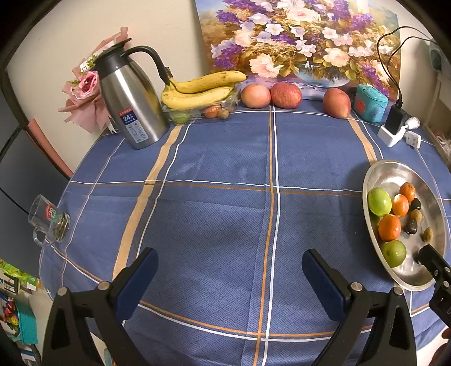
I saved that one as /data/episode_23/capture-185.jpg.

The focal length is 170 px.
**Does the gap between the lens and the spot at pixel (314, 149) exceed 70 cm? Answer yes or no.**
no

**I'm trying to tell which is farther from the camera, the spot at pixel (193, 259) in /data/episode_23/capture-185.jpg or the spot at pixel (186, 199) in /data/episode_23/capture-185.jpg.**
the spot at pixel (186, 199) in /data/episode_23/capture-185.jpg

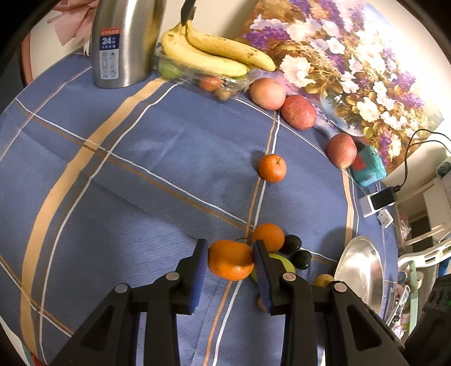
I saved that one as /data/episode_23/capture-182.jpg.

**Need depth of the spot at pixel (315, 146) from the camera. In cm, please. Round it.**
33 cm

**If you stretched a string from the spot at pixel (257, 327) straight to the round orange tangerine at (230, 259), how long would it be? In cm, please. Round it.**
12 cm

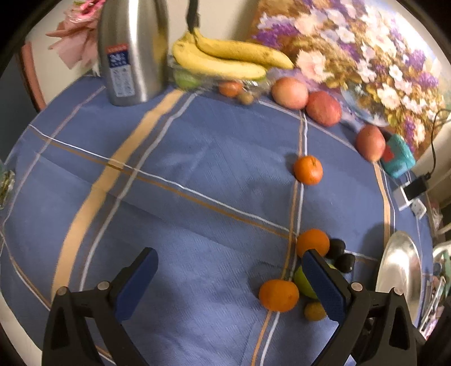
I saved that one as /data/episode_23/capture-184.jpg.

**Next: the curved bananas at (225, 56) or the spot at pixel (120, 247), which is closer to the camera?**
the spot at pixel (120, 247)

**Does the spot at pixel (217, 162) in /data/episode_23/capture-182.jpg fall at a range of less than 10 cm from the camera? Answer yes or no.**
no

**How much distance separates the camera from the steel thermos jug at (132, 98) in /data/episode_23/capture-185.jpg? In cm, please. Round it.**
28 cm

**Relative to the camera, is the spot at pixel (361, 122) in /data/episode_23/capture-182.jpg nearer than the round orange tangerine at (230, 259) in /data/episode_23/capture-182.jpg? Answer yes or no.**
no

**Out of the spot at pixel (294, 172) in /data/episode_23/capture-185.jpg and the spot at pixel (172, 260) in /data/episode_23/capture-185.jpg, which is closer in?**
the spot at pixel (172, 260) in /data/episode_23/capture-185.jpg

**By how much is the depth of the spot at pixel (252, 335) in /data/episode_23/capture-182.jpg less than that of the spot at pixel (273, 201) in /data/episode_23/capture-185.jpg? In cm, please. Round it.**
10 cm

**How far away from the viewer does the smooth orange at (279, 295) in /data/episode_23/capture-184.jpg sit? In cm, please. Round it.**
12 cm

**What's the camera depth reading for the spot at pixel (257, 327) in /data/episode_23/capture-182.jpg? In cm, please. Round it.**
15 cm

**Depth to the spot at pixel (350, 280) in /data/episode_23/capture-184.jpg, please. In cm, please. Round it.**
16 cm

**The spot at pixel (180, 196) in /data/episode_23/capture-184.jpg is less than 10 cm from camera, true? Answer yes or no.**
no

